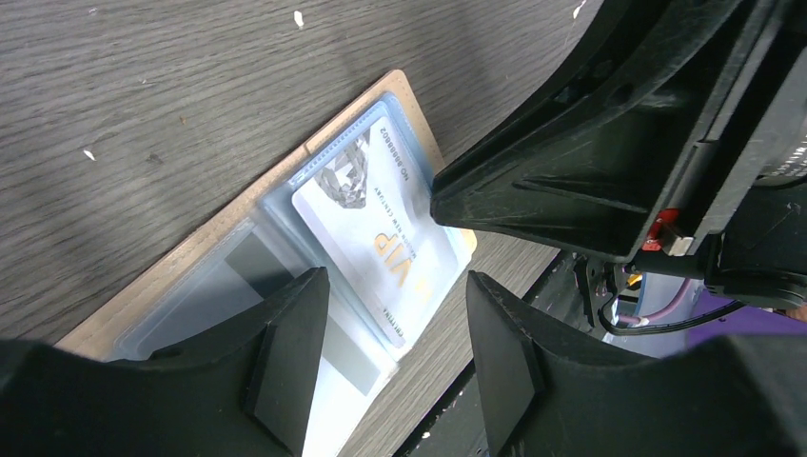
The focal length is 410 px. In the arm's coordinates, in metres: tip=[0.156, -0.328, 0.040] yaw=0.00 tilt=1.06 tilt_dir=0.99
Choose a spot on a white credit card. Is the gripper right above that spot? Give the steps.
White credit card: at (363, 200)
Spot straight below the gripper: (358, 273)
Offset right in the picture: about 0.002 m
Offset up in the picture: about 0.029 m
Picture right, in the arm's axes = (cos(yaw), sin(yaw)) = (cos(0.00), sin(0.00)) = (1.000, 0.000)
Picture up, in the arm's axes = (-sin(yaw), cos(yaw)) = (0.000, 1.000)
Move = offset right * picture right + offset up * picture up = 0.002 * (1.000, 0.000) + 0.029 * (0.000, 1.000) = (0.002, 0.029) m
Goal = tip + move = (0.156, -0.328) + (0.002, 0.029) = (0.158, -0.299) m
Length of the move = sqrt(0.002^2 + 0.029^2) = 0.029 m
Lined up (within 0.02 m)? 0.029 >= 0.02, so no
